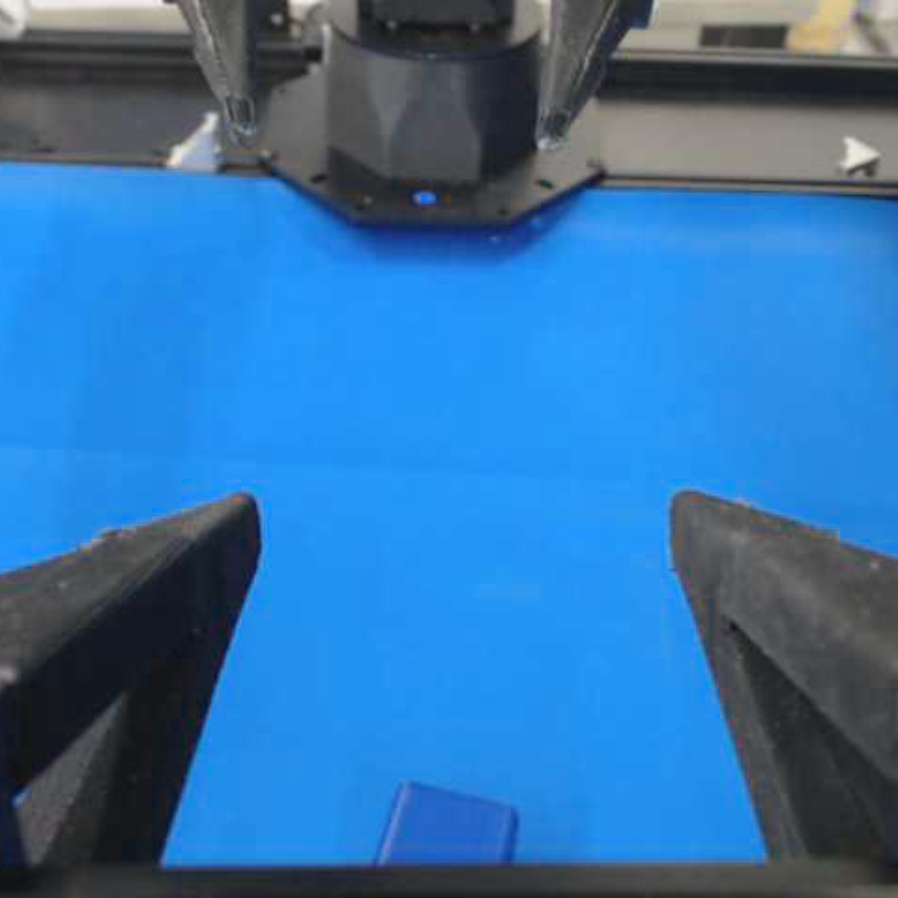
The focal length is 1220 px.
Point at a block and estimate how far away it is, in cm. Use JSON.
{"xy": [448, 822], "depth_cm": 37.3}
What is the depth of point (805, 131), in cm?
75.9
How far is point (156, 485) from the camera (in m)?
0.52
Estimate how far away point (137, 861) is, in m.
0.12
